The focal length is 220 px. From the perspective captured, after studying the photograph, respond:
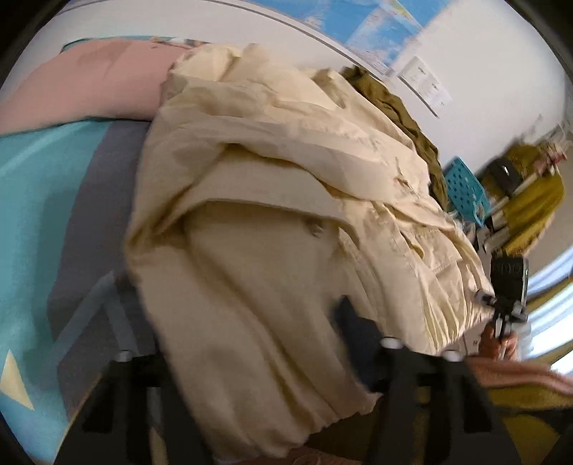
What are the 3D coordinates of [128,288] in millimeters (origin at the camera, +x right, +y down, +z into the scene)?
(-90, 26, 103)

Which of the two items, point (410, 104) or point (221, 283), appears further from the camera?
point (410, 104)

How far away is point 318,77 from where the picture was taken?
0.344 m

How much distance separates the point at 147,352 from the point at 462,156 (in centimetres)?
118.8

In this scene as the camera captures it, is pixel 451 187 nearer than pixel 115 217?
No

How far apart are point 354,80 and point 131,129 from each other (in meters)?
0.434

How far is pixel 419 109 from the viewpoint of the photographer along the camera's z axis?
1.626 ft

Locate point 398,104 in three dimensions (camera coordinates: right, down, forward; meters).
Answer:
(0.285, -0.346, 0.425)

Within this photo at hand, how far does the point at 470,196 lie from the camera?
69.3 cm

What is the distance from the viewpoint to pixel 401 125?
1.378 feet

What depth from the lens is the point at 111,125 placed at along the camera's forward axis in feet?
0.480

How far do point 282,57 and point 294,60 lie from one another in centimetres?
2.9

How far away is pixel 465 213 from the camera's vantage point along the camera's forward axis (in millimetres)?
725

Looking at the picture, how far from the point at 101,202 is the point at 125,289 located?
68 mm

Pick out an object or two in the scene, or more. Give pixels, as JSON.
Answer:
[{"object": "pink pillow", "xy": [93, 82]}]

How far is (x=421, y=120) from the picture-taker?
53.4 cm

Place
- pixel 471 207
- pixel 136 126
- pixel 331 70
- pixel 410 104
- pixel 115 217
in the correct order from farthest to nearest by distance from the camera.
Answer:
pixel 471 207 > pixel 410 104 > pixel 331 70 > pixel 136 126 > pixel 115 217

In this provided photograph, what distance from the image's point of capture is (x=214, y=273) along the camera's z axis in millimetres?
90
